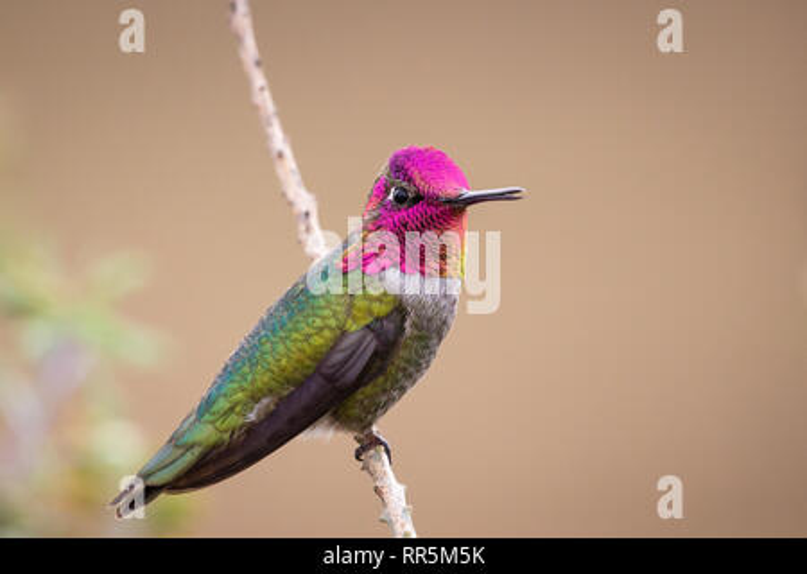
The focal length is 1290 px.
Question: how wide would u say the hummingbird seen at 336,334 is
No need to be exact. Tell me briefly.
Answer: roughly 3 centimetres

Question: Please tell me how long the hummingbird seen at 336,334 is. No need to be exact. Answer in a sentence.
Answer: I'd say 10 centimetres.

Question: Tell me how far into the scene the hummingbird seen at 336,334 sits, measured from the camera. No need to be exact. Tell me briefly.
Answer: 25 centimetres.

